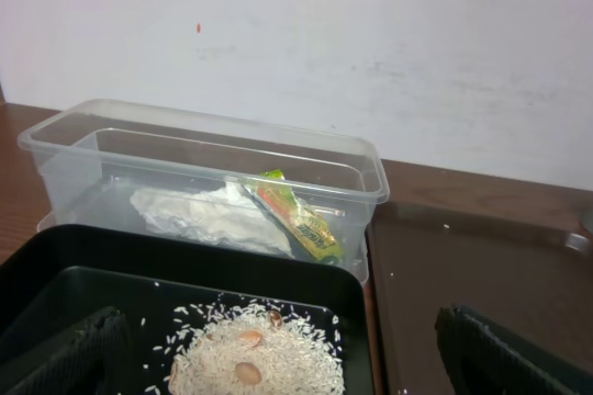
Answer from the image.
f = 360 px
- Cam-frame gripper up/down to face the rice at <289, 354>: down
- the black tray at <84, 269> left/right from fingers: left by 17.6cm
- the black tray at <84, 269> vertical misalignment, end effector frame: down by 12.5cm
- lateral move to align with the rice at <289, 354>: right by 0.7cm
